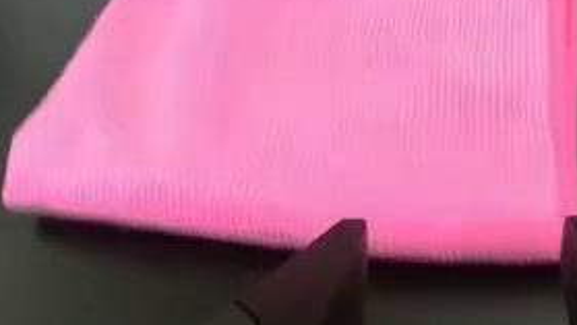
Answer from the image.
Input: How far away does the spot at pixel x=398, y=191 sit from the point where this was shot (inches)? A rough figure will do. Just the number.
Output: 7
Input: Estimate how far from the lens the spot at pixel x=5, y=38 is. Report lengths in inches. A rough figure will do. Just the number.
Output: 11
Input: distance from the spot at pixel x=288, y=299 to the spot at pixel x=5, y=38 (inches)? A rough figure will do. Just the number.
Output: 9
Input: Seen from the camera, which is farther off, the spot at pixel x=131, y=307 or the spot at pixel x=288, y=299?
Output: spot at pixel x=131, y=307
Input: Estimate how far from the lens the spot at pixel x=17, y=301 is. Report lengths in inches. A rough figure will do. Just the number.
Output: 8
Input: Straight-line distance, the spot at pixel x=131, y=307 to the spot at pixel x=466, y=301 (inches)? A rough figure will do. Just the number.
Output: 3
